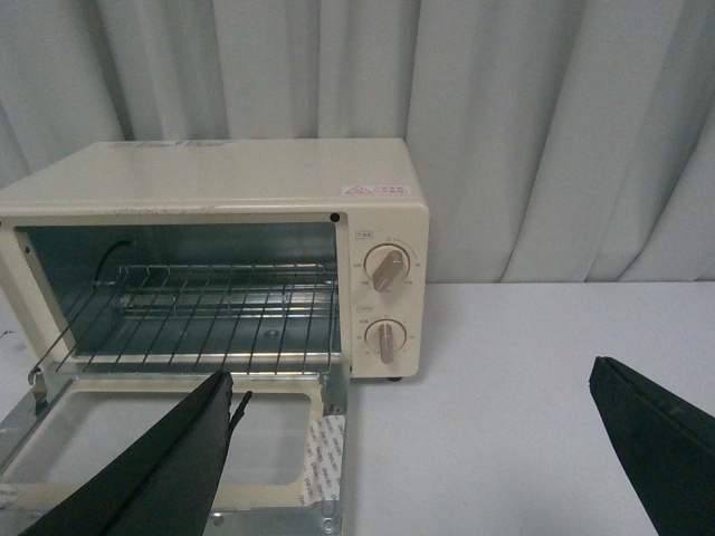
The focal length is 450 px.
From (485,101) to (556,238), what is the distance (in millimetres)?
201

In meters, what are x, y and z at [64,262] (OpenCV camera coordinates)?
(-0.268, -0.010, 0.401)

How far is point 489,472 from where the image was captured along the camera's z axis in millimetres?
370

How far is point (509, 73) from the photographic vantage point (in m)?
0.47

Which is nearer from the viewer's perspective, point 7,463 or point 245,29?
point 7,463

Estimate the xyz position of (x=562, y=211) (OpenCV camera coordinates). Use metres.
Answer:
(0.246, -0.075, 0.533)

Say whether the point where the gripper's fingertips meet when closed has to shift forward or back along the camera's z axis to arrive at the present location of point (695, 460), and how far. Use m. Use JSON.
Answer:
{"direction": "back", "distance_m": 0.028}

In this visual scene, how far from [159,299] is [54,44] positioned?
10.97 inches

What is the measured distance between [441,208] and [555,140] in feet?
0.48

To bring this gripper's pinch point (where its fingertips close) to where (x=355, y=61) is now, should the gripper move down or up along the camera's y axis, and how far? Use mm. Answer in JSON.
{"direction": "up", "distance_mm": 242}

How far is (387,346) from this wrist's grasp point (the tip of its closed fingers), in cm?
29.6

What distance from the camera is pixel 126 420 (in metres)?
0.41

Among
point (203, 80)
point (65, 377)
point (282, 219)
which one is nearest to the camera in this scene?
point (282, 219)

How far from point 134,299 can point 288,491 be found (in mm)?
297

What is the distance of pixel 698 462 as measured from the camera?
0.236 ft

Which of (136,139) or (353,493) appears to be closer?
(353,493)

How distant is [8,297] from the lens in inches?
14.57

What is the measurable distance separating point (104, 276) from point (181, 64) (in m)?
0.24

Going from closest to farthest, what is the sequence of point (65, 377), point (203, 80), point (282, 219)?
1. point (282, 219)
2. point (65, 377)
3. point (203, 80)

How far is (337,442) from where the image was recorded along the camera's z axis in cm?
35.0

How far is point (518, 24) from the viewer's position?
0.44 m

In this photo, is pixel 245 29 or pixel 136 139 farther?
pixel 136 139

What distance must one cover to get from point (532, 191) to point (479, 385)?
23.9cm

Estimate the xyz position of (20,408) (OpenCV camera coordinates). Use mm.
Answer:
(-300, 120, 391)

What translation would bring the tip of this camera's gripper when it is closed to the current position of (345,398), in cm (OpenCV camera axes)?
(-1.9, 8.6, 28.8)

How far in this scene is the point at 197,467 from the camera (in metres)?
0.08

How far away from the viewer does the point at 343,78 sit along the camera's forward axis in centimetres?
46.6
